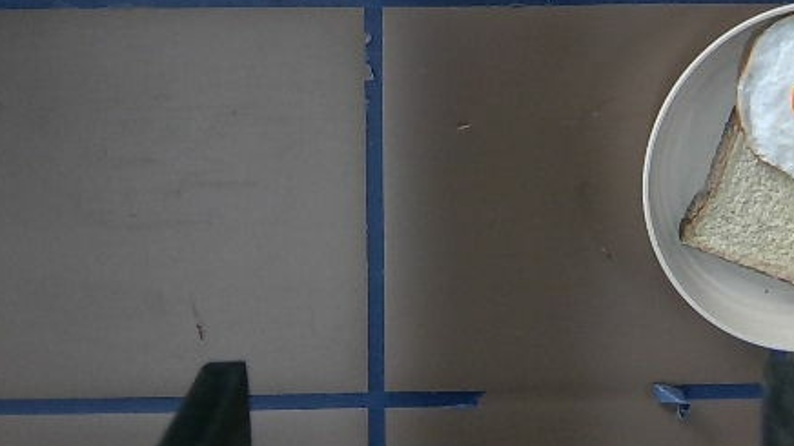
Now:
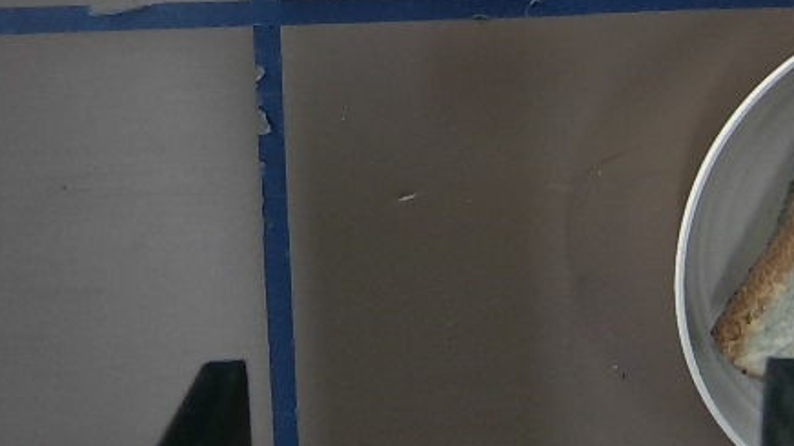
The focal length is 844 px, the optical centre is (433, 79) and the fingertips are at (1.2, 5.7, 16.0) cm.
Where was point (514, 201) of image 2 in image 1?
[537, 131]
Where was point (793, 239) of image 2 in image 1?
[725, 160]
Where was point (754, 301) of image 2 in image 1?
[701, 202]
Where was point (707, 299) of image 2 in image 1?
[666, 200]
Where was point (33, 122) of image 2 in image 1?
[215, 67]
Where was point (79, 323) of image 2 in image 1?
[239, 206]
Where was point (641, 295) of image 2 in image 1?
[622, 199]
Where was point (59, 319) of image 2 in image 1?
[226, 203]
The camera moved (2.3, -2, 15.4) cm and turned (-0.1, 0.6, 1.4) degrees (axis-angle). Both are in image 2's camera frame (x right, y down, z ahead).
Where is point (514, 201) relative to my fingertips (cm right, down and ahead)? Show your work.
Same point in image 1: (537, 131)
Lens distortion: small
Without the rotation = (537, 131) rotated by (0.1, -0.6, -1.4) degrees = (529, 127)
Parallax in y = 127 - 201 = -74 px
Pixels from centre = 127 - 79 = 48 px
Depth = (focal length * move down - pixels from centre * move ahead) / parallax = (844 * (-2) - 48 * 15.4) / (-74) = (-1688 - 739.2) / (-74) = -2427.2 / (-74) = 32.8 cm
Right of the camera = (x - centre x) * depth / focal length = (514 - 433) * 32.8 / 844 = 3.1 cm
Down from the camera = (y - centre y) * depth / focal length = (201 - 79) * 32.8 / 844 = 4.7 cm
From the fingertips = (right, down, depth) - fingertips = (3.1, 4.7, 32.8) - (1.2, 5.7, 16.0) = (1.9, -1.0, 16.8) cm
Between the fingers? no
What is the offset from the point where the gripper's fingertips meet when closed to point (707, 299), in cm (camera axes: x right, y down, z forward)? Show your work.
Same point in image 1: (666, 200)
Lens distortion: small
Without the rotation = (666, 200) rotated by (0.1, -0.6, -1.4) degrees = (659, 193)
Parallax in y = 193 - 299 = -106 px
Pixels from centre = 193 - 79 = 114 px
Depth = (focal length * move down - pixels from centre * move ahead) / parallax = (844 * (-2) - 114 * 15.4) / (-106) = (-1688 - 1755.6) / (-106) = -3443.6 / (-106) = 32.5 cm
Right of the camera = (x - centre x) * depth / focal length = (707 - 433) * 32.5 / 844 = 10.6 cm
Down from the camera = (y - centre y) * depth / focal length = (299 - 79) * 32.5 / 844 = 8.5 cm
From the fingertips = (right, down, depth) - fingertips = (10.6, 8.5, 32.5) - (1.2, 5.7, 16.0) = (9.4, 2.8, 16.5) cm
Between the fingers? no
